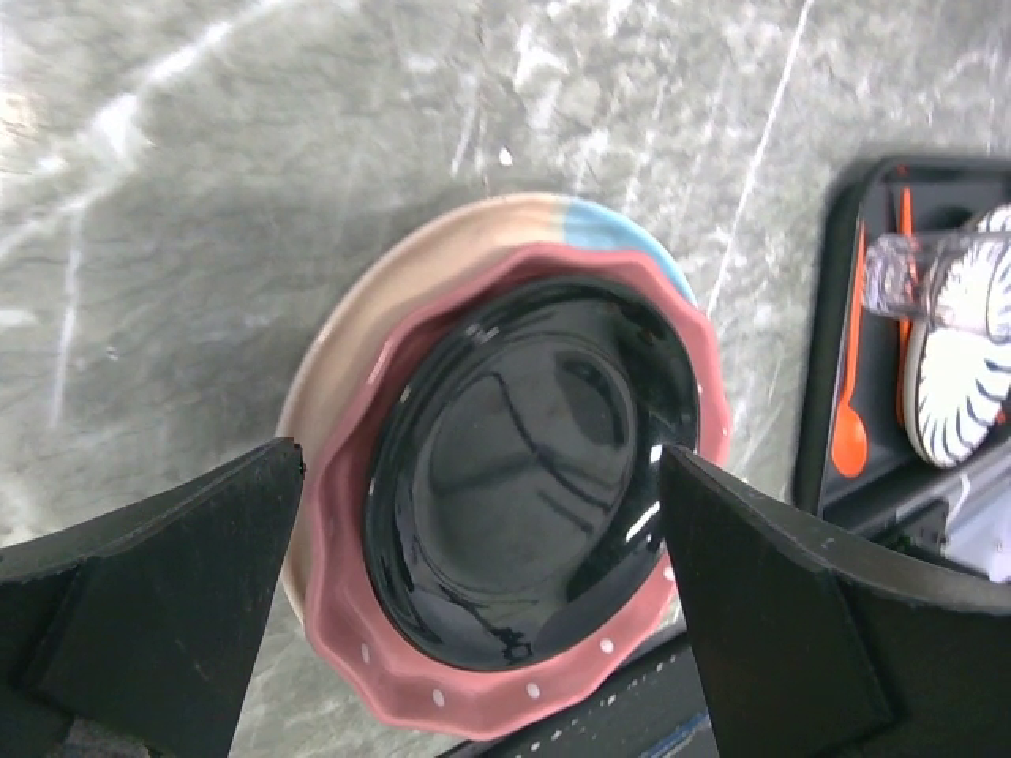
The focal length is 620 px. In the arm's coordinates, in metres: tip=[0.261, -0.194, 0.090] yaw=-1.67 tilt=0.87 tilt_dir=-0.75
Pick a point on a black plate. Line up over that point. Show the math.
Black plate: pixel (514, 509)
Going straight down, the gripper lands at: (398, 414)
Offset right in the image ≈ 0.050 m
Offset up in the image ≈ -0.047 m
Image right, in the arm's axes = (cos(yaw), sin(yaw)) = (cos(-1.67), sin(-1.67)) = (-0.099, -0.995)
Image up, in the arm's axes = (-sin(yaw), cos(yaw)) = (0.995, -0.099)
Move = offset right × image right + offset up × image up = 0.050 × (-0.099, -0.995) + (-0.047) × (0.995, -0.099) = (-0.052, -0.045) m
New position = tip + move = (0.261, -0.194) + (-0.052, -0.045) = (0.209, -0.239) m
Length of the move = √((-0.052)² + (-0.045)²) = 0.069 m
Already lined up (within 0.02 m)? 0.069 ≥ 0.02, so no
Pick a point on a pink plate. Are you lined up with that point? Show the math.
Pink plate: pixel (413, 690)
Going straight down, the gripper lands at: (398, 414)
Offset right in the image ≈ 0.009 m
Offset up in the image ≈ -0.112 m
Image right, in the arm's axes = (cos(yaw), sin(yaw)) = (cos(-1.67), sin(-1.67)) = (-0.099, -0.995)
Image up, in the arm's axes = (-sin(yaw), cos(yaw)) = (0.995, -0.099)
Move = offset right × image right + offset up × image up = 0.009 × (-0.099, -0.995) + (-0.112) × (0.995, -0.099) = (-0.112, 0.002) m
New position = tip + move = (0.261, -0.194) + (-0.112, 0.002) = (0.149, -0.192) m
Length of the move = √((-0.112)² + 0.002²) = 0.112 m
Lined up (within 0.02 m)? 0.112 ≥ 0.02, so no
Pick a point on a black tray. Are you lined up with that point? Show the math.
Black tray: pixel (953, 190)
Going straight down, the gripper lands at: (398, 414)
Offset right in the image ≈ 0.429 m
Offset up in the image ≈ 0.088 m
Image right, in the arm's axes = (cos(yaw), sin(yaw)) = (cos(-1.67), sin(-1.67)) = (-0.099, -0.995)
Image up, in the arm's axes = (-sin(yaw), cos(yaw)) = (0.995, -0.099)
Move = offset right × image right + offset up × image up = 0.429 × (-0.099, -0.995) + 0.088 × (0.995, -0.099) = (0.045, -0.436) m
New position = tip + move = (0.261, -0.194) + (0.045, -0.436) = (0.306, -0.630) m
Length of the move = √(0.045² + (-0.436)²) = 0.438 m
Lined up (within 0.02 m)? 0.438 ≥ 0.02, so no
